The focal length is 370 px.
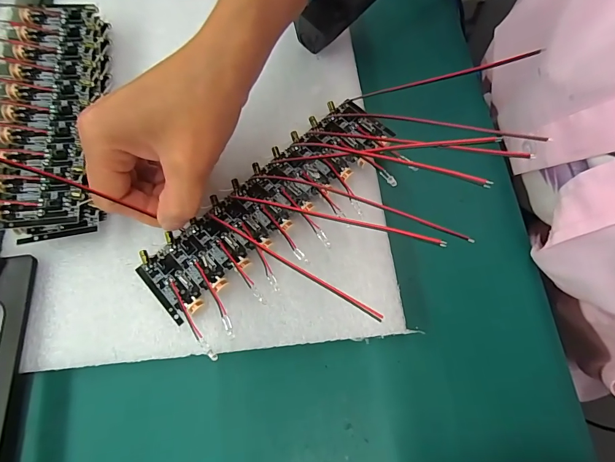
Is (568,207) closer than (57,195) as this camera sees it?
Yes

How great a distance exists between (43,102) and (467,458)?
11.85 inches

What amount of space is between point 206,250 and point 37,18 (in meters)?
0.20

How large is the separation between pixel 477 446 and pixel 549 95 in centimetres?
17.6

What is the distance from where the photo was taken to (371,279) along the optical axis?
200 mm

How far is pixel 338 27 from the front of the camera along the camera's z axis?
0.24 meters

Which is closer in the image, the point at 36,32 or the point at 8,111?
the point at 8,111

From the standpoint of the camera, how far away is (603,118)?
0.17 m

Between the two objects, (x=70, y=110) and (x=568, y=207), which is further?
(x=70, y=110)

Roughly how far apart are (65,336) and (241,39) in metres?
0.17

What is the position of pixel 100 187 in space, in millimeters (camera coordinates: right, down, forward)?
(-95, -20, 169)

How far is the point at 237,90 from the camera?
168 millimetres

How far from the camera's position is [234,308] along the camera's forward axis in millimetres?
195

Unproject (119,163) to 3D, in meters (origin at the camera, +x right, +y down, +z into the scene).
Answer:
(-0.085, -0.031, 0.168)

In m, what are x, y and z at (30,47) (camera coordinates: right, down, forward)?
(-0.177, -0.117, 0.236)

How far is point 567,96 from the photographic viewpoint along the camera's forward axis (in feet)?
0.58

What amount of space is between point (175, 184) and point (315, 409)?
129 millimetres

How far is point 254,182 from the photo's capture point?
0.713 ft

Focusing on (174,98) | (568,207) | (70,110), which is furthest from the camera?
(70,110)

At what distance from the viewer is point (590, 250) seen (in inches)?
6.80

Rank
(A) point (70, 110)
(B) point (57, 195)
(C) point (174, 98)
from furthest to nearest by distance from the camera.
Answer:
(A) point (70, 110), (B) point (57, 195), (C) point (174, 98)

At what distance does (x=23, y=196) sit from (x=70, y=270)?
0.05m

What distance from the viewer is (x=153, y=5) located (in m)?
0.28
